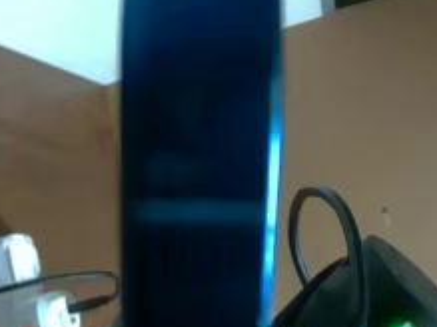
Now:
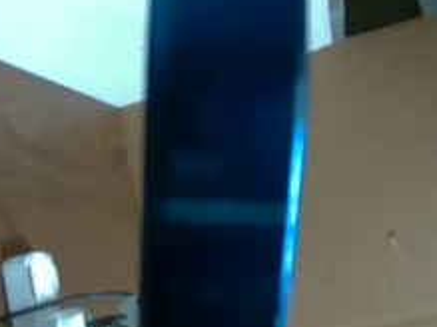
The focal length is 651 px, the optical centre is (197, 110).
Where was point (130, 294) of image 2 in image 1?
[114, 277]
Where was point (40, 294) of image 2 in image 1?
[20, 276]
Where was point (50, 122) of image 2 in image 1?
[31, 100]
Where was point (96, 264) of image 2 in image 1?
[79, 246]
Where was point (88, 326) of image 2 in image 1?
[71, 309]
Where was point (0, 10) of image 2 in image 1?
out of view
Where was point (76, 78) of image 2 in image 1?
[58, 55]
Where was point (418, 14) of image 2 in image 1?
out of view
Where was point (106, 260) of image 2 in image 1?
[92, 241]
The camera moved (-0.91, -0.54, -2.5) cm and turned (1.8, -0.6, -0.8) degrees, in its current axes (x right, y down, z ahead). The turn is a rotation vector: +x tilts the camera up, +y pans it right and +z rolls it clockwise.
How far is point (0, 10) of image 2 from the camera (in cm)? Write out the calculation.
Match in image 1: out of view, so can't triangulate
Depth ~ 57.6 cm
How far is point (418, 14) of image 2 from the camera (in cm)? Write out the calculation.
Match in image 1: out of view, so can't triangulate
Depth ~ 93.8 cm
